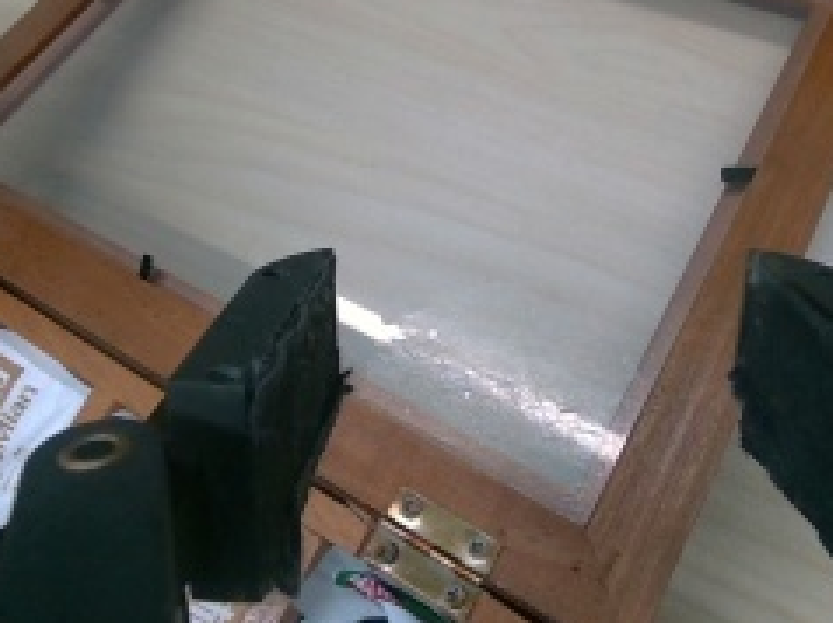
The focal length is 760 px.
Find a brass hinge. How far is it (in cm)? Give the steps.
Location: (428, 547)
Opposite edges: (382, 523), (477, 582)
Span in the image = √((477 - 382)² + (582 - 523)²) = 112 px
True span ≈ 2.2 cm
Distance = focal length × true span / span in the image = 760 × 2.2 / 112 = 14.9 cm
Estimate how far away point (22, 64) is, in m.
0.25
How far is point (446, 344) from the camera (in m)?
0.22
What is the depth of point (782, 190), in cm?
17.8
